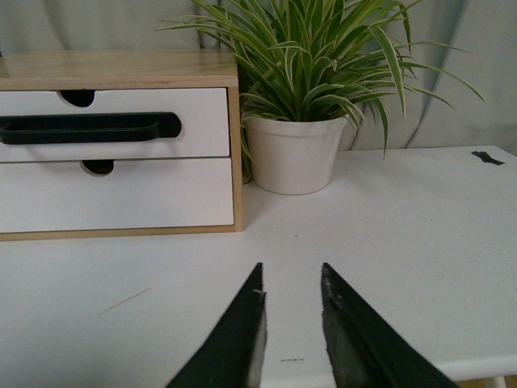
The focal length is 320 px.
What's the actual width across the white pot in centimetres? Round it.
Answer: about 14 cm
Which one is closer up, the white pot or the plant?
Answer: the plant
